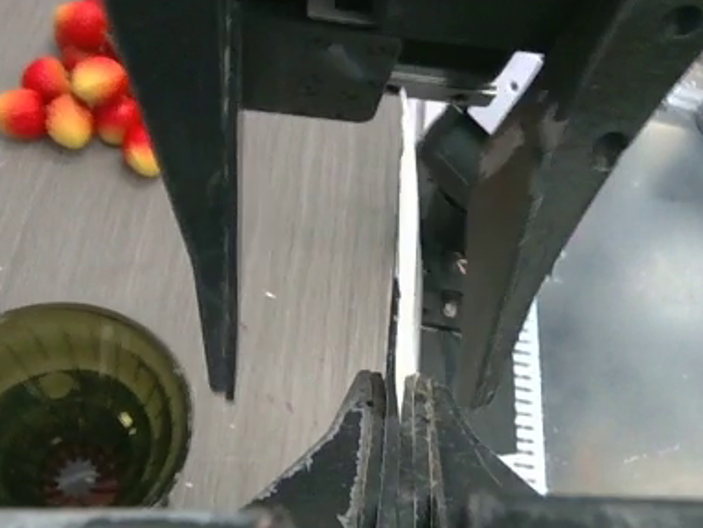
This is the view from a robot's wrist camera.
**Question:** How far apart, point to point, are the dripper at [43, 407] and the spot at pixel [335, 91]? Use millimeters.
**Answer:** About 224 millimetres.

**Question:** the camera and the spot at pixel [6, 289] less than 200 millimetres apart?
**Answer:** No.

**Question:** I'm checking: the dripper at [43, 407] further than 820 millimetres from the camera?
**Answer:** No.

